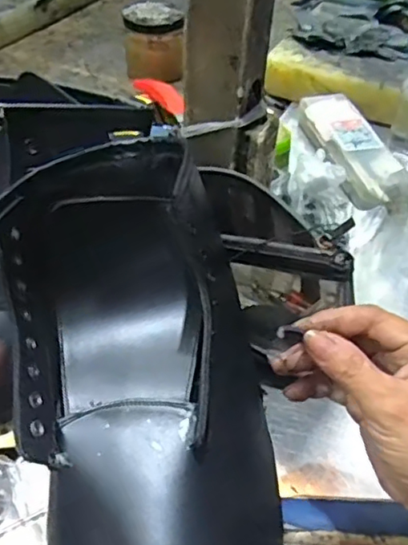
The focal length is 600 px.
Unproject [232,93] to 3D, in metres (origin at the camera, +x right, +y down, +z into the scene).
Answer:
(0.022, -0.134, 0.454)

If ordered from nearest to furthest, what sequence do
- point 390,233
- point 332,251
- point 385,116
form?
point 332,251 → point 390,233 → point 385,116

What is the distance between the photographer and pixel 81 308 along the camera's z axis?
0.378 m

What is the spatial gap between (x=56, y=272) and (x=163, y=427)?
0.378 feet

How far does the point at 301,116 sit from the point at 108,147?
1.503ft

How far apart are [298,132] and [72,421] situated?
0.537 m

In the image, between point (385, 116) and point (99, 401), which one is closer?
point (99, 401)

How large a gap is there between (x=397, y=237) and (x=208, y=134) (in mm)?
245

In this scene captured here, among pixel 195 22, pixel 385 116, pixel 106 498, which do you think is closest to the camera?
pixel 106 498

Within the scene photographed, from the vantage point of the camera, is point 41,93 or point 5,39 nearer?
point 41,93

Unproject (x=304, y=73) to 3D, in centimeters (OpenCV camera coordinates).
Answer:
(13.3, -26.2, 79.2)

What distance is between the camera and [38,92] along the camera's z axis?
41.1cm

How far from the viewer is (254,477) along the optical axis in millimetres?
363

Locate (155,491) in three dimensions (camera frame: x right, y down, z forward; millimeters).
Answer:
(-27, 122, 328)

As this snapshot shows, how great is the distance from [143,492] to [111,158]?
19.3cm

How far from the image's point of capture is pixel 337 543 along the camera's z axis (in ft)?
1.153

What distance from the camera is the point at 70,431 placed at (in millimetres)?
339

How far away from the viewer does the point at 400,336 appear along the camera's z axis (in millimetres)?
283

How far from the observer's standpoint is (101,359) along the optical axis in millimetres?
367

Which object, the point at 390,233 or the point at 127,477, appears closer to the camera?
the point at 127,477

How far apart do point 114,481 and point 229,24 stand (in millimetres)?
310

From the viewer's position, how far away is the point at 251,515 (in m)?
0.352

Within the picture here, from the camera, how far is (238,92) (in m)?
0.453
